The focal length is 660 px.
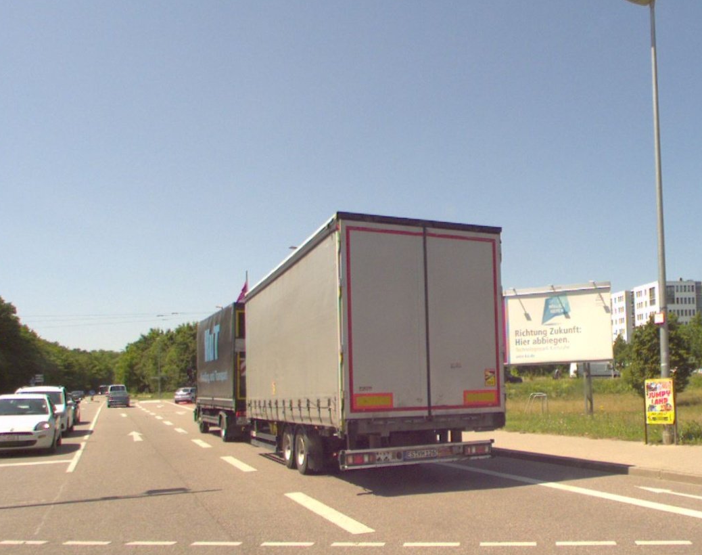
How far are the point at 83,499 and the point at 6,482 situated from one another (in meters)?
3.44

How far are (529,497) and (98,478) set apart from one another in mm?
7965

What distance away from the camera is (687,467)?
344 inches

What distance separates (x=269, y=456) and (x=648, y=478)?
857cm

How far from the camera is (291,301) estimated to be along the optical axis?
1161 cm

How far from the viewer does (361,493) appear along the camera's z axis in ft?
28.6

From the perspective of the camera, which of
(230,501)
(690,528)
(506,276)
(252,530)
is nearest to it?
(690,528)

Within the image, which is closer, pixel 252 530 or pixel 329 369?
pixel 252 530

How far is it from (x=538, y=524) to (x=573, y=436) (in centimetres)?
874

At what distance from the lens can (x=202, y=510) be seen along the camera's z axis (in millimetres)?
8270

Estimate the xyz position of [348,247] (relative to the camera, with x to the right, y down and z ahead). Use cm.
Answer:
(2, -36, 869)

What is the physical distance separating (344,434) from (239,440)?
369 inches

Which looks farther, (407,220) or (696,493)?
(407,220)

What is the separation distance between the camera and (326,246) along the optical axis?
958 cm

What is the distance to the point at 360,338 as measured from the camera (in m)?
8.52

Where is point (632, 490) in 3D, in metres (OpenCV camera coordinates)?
(3.64, 2.68, 7.79)

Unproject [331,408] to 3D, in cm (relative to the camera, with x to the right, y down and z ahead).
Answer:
(-24, 181, 913)

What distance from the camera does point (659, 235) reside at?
479 inches

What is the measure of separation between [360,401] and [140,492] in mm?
3902

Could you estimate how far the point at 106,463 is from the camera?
14443mm

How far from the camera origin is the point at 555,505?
7.21 metres

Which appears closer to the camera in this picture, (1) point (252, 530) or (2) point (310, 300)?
(1) point (252, 530)

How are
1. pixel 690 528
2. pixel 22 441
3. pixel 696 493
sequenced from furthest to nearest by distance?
pixel 22 441 > pixel 696 493 > pixel 690 528
